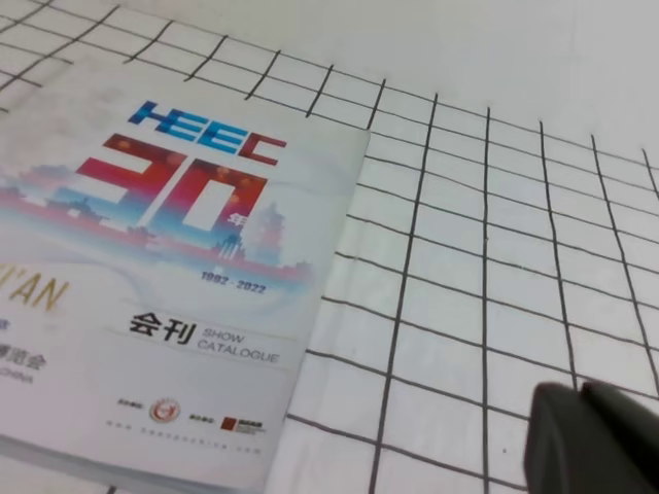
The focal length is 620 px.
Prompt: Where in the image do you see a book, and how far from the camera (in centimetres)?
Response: (155, 279), 30.1 cm

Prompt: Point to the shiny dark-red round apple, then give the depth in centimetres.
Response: I can't tell, because I don't see any shiny dark-red round apple.

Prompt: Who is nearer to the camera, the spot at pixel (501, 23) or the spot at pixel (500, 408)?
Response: the spot at pixel (500, 408)

